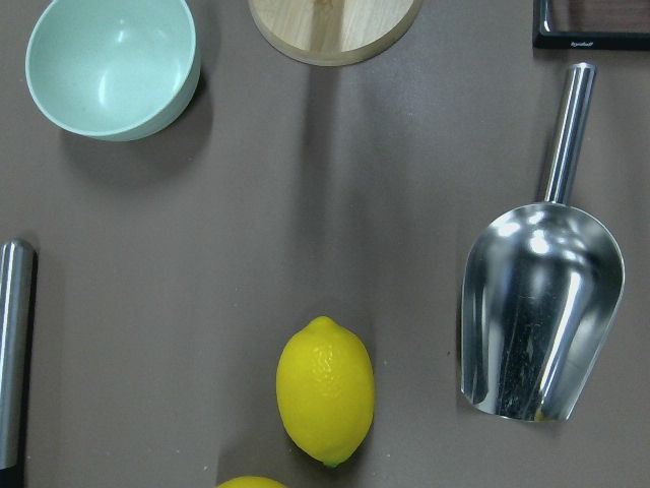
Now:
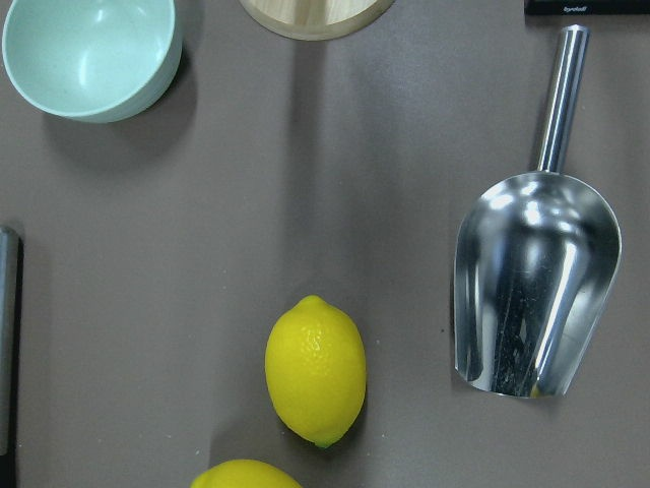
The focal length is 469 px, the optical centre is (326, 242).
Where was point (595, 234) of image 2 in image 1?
[599, 264]
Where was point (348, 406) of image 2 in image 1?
[358, 426]
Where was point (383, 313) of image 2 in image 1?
[391, 334]
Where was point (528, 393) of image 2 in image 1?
[532, 417]
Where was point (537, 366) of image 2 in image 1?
[541, 390]
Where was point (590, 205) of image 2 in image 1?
[595, 237]
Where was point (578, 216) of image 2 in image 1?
[583, 246]
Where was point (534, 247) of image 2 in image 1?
[540, 274]
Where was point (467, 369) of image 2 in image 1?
[473, 392]
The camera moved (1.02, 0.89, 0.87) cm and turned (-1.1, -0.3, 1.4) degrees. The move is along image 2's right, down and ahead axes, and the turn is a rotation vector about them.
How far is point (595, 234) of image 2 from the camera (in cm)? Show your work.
In image 1: (599, 264)
Lens distortion: small
Corrected for the turn = (599, 264) rotated by (1.1, 0.3, -1.4) degrees = (602, 248)
Parallax in y = 248 − 234 = 14 px
Pixels from centre = 248 − 242 = 6 px
Depth = (focal length × move down − pixels from centre × move ahead) / parallax = (469 × 0.89 − 6 × 0.87) / 14 = (417.41 − 5.22) / 14 = 412.19 / 14 = 29.4 cm
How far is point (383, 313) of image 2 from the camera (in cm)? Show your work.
In image 1: (391, 334)
Lens distortion: small
Corrected for the turn = (391, 334) rotated by (1.1, 0.3, -1.4) degrees = (395, 323)
Parallax in x = 395 − 383 = 12 px
Pixels from centre = 395 − 326 = 69 px
Depth = (focal length × move right − pixels from centre × move ahead) / parallax = (469 × 1.02 − 69 × 0.87) / 12 = (478.38 − 60.03) / 12 = 418.35 / 12 = 34.9 cm
